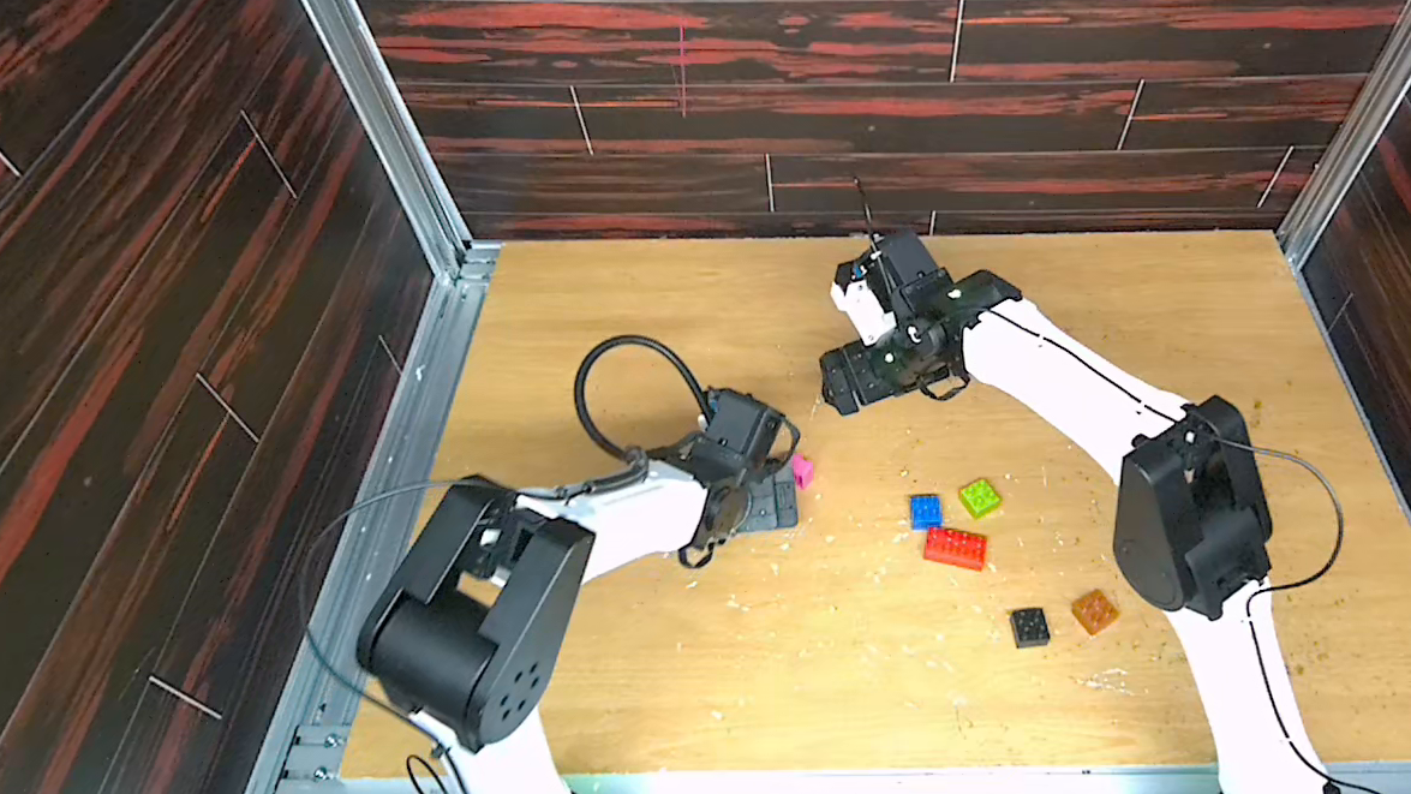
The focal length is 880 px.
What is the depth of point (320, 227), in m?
0.963
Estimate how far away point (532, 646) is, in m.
0.489
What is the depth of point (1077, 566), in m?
0.940
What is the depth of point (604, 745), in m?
0.831
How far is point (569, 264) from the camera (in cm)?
123.1
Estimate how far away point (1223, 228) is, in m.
1.246
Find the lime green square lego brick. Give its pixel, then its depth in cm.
(978, 496), 96.9 cm
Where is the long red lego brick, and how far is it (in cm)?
(951, 547), 93.3 cm
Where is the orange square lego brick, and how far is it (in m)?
(1092, 610), 0.890 m
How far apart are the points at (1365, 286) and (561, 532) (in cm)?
102.5
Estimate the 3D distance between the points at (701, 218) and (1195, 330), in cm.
67.6
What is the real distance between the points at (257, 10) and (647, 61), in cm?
38.1
